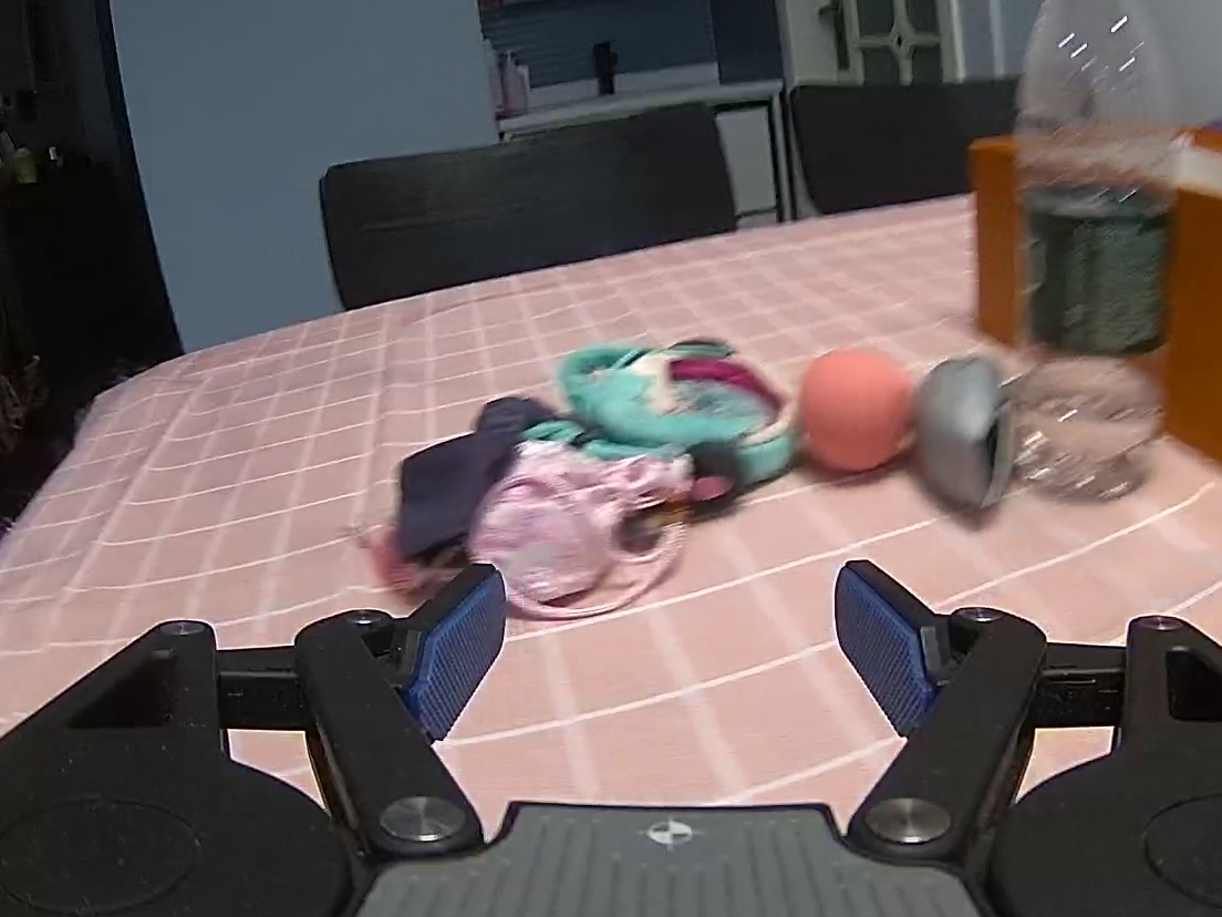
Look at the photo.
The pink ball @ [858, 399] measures 4.6 cm across.
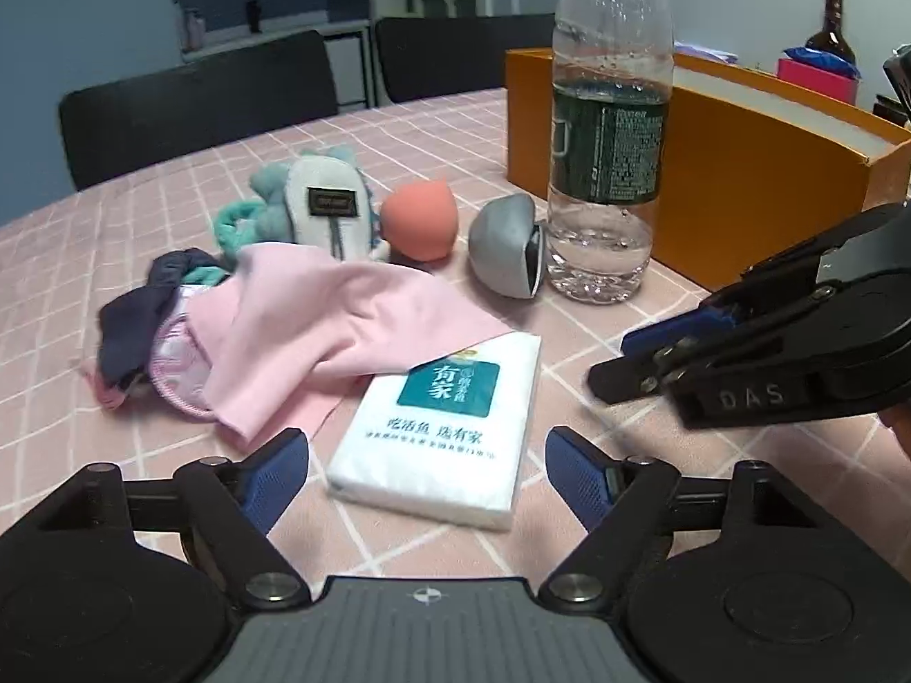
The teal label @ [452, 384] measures 3.6 cm across.
